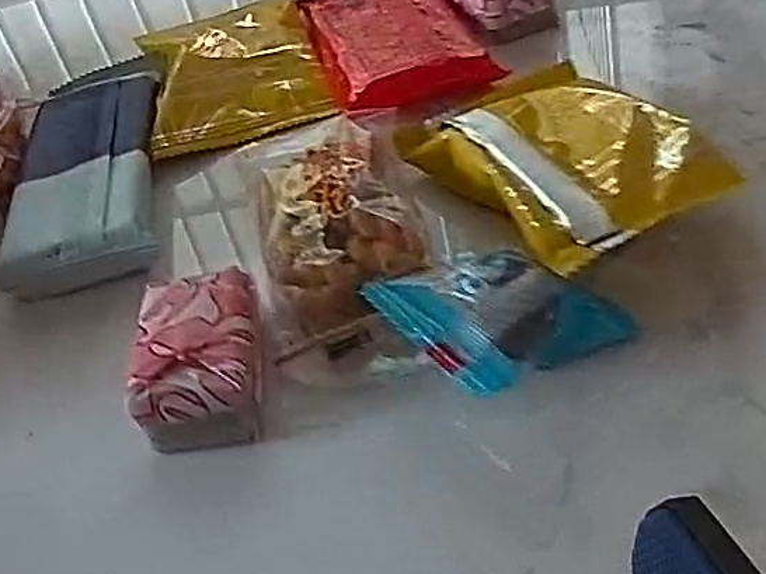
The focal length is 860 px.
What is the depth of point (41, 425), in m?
0.237
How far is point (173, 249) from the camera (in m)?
0.279
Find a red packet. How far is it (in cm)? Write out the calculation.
Location: (394, 44)
Edges: (323, 68), (460, 18)
Size in the image = sqrt((460 - 323)^2 + (68 - 18)^2) = 146 px
Physical size: about 5.6 cm
Depth = focal length * physical size / size in the image = 860 * 5.6 / 146 = 33.0 cm
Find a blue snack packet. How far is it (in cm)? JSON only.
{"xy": [487, 316], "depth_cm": 18.9}
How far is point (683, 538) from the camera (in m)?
0.094
